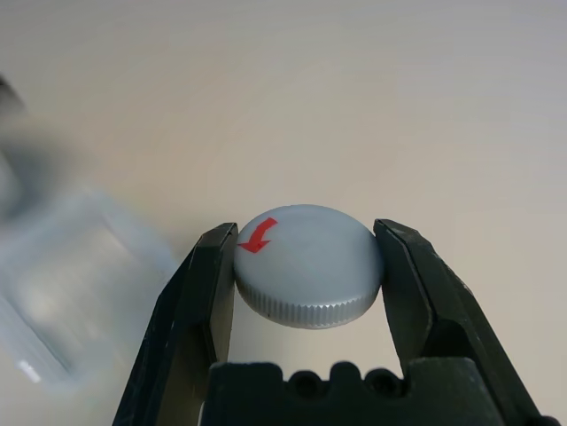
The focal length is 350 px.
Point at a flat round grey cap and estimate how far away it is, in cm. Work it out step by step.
Position in the image: (306, 264)
Edges: (234, 266), (382, 266)
Apparent span = 382 − 234 = 148 px
Real span ≈ 4.8 cm
Distance = focal length × real span / apparent span = 350 × 4.8 / 148 = 11.4 cm
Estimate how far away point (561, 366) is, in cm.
25.5
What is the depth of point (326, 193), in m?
0.351
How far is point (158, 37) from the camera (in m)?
0.544
